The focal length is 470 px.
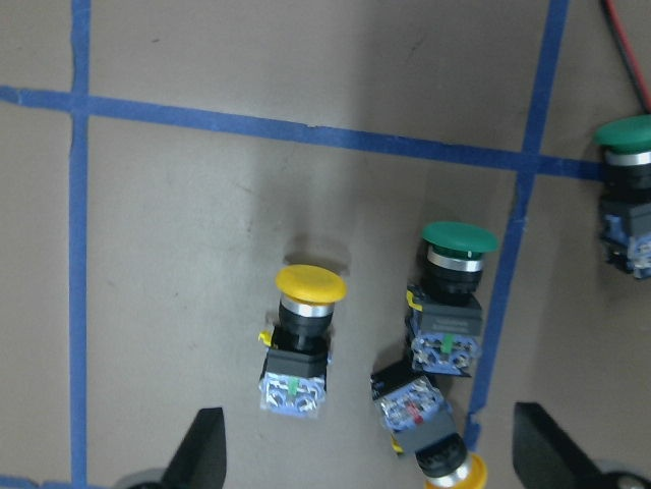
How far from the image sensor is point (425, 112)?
0.249 meters

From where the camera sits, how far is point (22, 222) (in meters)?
0.260

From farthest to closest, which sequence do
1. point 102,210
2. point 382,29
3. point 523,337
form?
1. point 523,337
2. point 102,210
3. point 382,29

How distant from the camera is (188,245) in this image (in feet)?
0.867

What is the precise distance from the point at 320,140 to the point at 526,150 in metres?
0.111

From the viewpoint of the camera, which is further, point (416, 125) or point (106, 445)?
point (106, 445)

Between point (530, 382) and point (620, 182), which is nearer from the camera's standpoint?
point (620, 182)

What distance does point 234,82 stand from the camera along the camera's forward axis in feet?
0.800

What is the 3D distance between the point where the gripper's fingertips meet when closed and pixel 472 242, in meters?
0.112

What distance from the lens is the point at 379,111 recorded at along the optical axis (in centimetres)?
24.8

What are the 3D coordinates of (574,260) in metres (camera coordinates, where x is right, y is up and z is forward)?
(0.140, -0.008, 0.269)

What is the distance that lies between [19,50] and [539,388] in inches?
13.60

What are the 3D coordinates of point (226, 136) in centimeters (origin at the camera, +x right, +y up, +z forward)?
(-5.4, 5.9, 25.0)

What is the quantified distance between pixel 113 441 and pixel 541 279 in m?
0.277

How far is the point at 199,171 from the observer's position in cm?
25.5

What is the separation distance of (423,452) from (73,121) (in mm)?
264

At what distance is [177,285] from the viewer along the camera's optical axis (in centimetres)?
27.0

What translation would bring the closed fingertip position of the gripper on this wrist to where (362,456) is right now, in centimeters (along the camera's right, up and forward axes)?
(0.9, -7.6, 13.9)

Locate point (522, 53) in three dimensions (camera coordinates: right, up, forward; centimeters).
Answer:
(10.0, 9.9, 24.2)

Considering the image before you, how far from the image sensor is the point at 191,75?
0.797ft

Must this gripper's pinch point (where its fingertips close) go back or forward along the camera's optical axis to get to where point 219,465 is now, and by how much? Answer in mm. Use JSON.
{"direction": "back", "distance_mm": 21}

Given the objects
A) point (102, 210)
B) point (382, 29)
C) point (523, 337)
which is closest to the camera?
point (382, 29)

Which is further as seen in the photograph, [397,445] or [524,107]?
[397,445]

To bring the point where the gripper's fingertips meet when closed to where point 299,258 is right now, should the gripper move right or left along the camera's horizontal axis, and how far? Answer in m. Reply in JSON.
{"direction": "left", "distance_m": 0.029}

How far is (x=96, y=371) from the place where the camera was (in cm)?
28.2

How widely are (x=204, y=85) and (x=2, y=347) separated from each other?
196 mm

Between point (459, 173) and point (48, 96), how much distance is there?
22.1 cm
